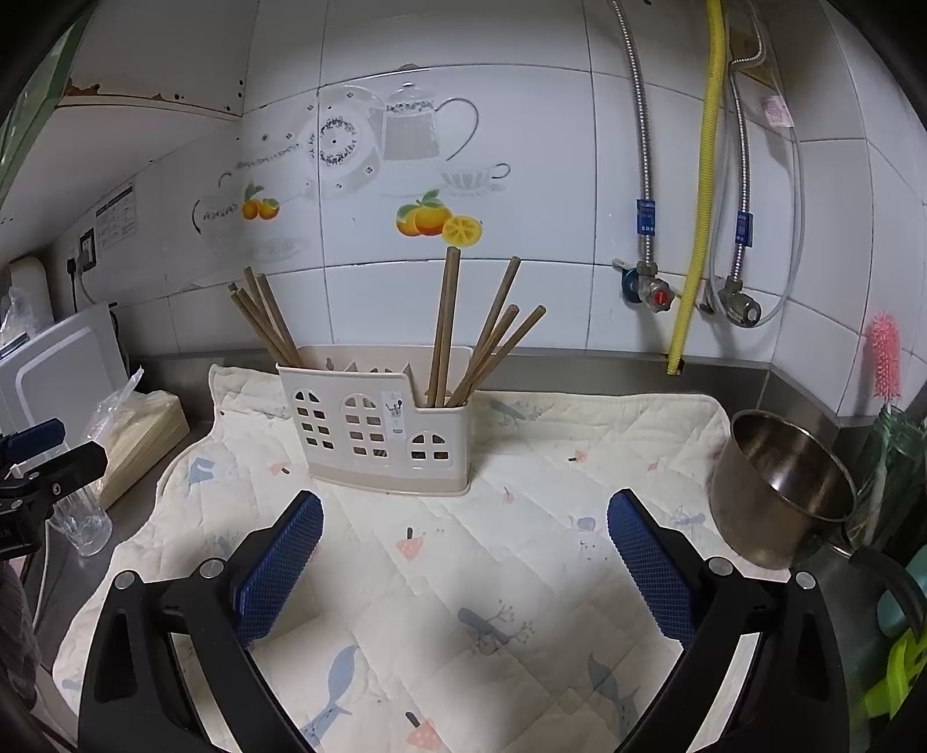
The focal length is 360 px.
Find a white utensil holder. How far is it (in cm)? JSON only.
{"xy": [365, 432], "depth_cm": 34.0}
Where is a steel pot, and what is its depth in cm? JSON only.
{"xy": [751, 495], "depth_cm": 23.3}
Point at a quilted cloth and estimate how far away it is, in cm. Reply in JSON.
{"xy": [484, 621], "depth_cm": 23.6}
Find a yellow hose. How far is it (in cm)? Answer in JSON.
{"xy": [706, 158], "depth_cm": 25.2}
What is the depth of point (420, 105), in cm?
31.0
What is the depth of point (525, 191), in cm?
35.2
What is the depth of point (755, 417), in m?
0.321
